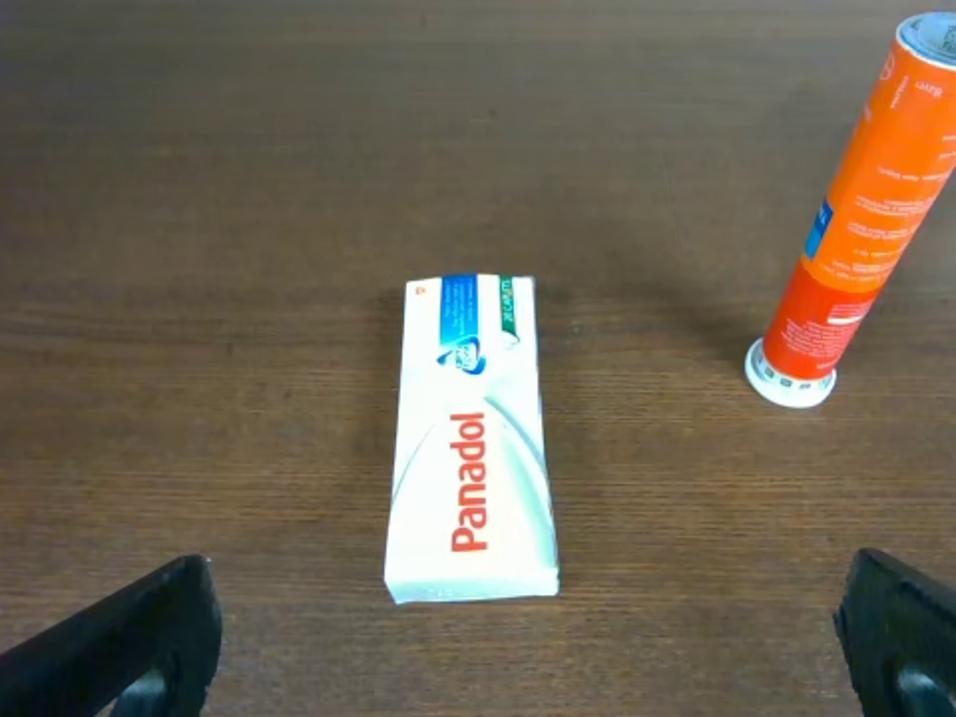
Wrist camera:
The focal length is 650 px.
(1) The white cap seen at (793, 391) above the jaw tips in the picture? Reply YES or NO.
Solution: YES.
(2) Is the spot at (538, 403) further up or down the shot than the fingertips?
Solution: Up.
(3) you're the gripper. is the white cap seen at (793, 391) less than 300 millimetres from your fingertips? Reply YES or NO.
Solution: YES.
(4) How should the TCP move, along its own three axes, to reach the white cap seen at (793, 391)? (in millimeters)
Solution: 100 millimetres right, then 49 millimetres down, then 149 millimetres forward.
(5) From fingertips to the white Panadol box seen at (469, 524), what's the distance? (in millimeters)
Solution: About 104 millimetres.
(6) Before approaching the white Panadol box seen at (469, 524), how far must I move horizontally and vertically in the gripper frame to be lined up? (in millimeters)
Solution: 20 millimetres left, then 59 millimetres down.
